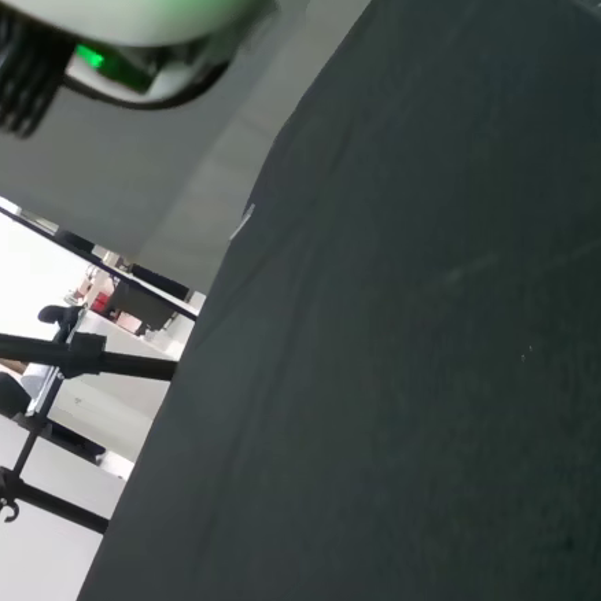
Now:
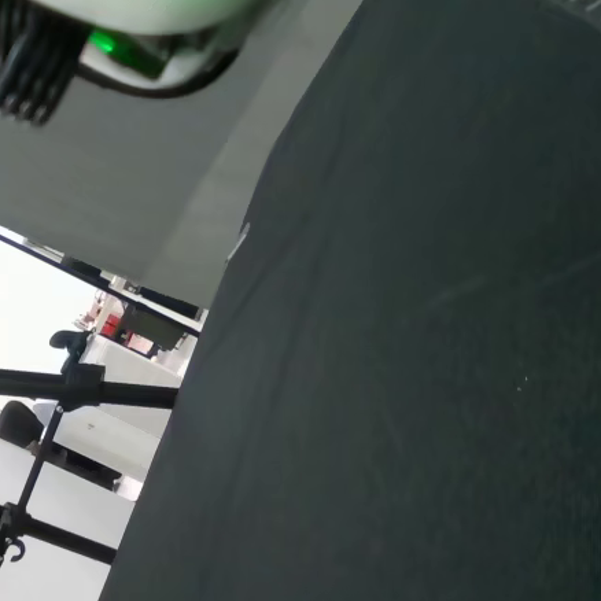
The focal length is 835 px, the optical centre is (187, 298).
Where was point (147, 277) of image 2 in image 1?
[143, 255]
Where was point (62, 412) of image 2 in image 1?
[62, 379]
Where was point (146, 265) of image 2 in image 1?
[142, 242]
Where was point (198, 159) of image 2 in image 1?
[200, 139]
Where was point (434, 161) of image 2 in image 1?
[447, 149]
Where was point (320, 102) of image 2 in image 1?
[330, 88]
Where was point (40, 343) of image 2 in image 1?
[29, 316]
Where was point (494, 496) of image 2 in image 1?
[496, 452]
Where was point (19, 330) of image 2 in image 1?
[9, 301]
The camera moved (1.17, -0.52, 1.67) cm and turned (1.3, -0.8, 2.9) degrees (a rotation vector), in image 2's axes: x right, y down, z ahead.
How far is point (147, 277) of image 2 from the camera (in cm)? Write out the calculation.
In image 1: (143, 255)
Lens distortion: small
Corrected for the turn = (143, 255) rotated by (-1.3, 0.8, -2.9) degrees = (153, 276)
Shift in x = 153 - 147 = 6 px, too small to triangulate
Estimated depth ≈ 225.4 cm
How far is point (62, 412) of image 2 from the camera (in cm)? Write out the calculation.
In image 1: (62, 379)
Lens distortion: small
Corrected for the turn = (62, 379) rotated by (-1.3, 0.8, -2.9) degrees = (78, 404)
Shift in x = 78 - 62 = 16 px
Pixels from centre = 78 - 187 = -109 px
Depth = (focal length · move right - pixels from centre · move ahead) / shift = (835 · 1.17 - (-109) · 1.67) / 16 = (976.95 - (-182.03)) / 16 = 1158.98 / 16 = 72.4 cm
